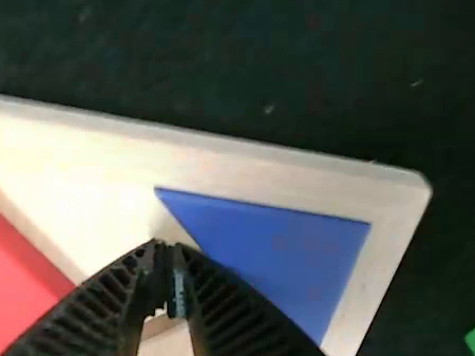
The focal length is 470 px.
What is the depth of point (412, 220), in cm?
11.3
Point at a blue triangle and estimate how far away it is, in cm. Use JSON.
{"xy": [278, 253], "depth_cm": 11.9}
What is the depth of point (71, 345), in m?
0.09
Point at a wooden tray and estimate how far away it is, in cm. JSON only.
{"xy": [184, 148], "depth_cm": 10.7}
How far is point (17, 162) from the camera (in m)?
0.11
